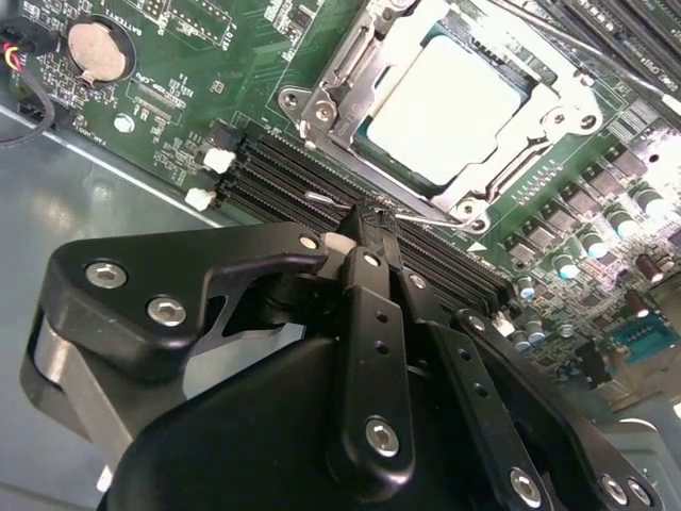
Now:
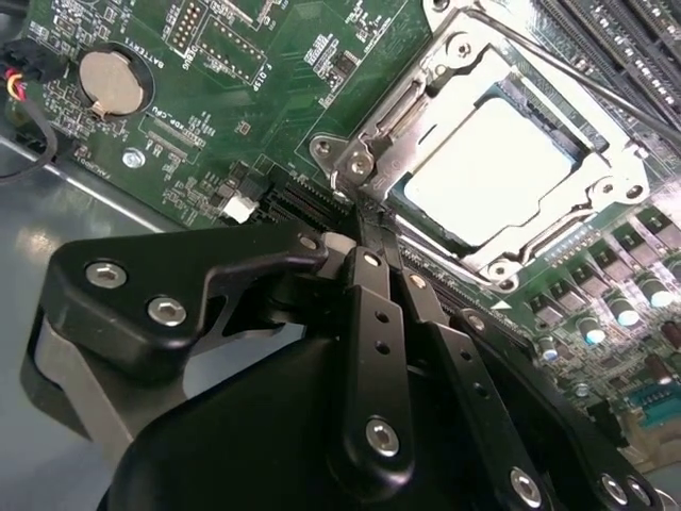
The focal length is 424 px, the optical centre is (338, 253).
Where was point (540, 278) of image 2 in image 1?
[510, 217]
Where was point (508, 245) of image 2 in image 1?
[472, 183]
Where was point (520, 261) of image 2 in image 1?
[487, 199]
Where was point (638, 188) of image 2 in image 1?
[592, 119]
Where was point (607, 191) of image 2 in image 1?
[559, 121]
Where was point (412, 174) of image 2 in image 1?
[372, 117]
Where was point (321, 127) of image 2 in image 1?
[287, 80]
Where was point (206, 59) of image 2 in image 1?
[178, 23]
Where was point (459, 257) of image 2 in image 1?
[427, 198]
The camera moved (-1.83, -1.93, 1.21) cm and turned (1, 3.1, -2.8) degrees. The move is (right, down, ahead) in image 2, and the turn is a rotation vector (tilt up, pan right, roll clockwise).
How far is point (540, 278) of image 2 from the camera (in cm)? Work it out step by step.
Match in image 1: (510, 217)
Lens distortion: small
With the camera's turn undone = (510, 217) rotated by (-1, -3.1, 2.8) degrees = (485, 233)
Shift in x = 485 − 540 = -55 px
Pixels from centre = 485 − 338 = 147 px
Depth = (focal length × move right − pixels from centre × move ahead) / shift = (424 × (-1.83) − 147 × 1.21) / (-55) = (-775.92 − 177.87) / (-55) = -953.79 / (-55) = 17.3 cm
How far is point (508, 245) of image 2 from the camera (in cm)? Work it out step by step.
Match in image 1: (472, 183)
Lens distortion: small
With the camera's turn undone = (472, 183) rotated by (-1, -3.1, 2.8) degrees = (450, 198)
Shift in x = 450 − 508 = -58 px
Pixels from centre = 450 − 338 = 112 px
Depth = (focal length × move right − pixels from centre × move ahead) / shift = (424 × (-1.83) − 112 × 1.21) / (-58) = (-775.92 − 135.52) / (-58) = -911.44 / (-58) = 15.7 cm
